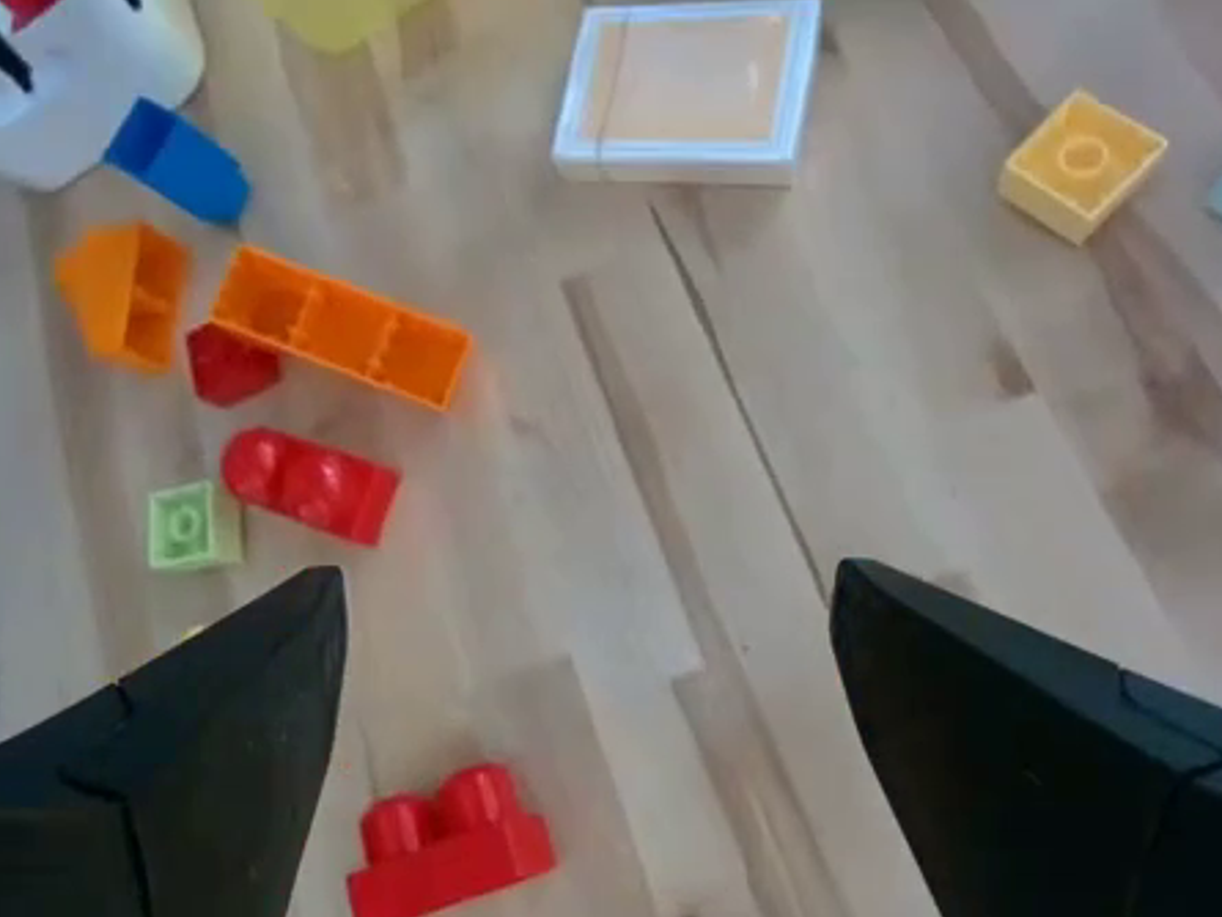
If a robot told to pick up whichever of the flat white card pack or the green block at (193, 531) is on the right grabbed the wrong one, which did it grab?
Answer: the green block
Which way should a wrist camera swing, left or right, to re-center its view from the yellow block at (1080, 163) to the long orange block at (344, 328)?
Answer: left
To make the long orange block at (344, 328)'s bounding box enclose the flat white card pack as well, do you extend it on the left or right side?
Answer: right
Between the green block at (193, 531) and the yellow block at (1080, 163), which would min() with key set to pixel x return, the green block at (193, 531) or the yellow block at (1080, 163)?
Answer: the green block
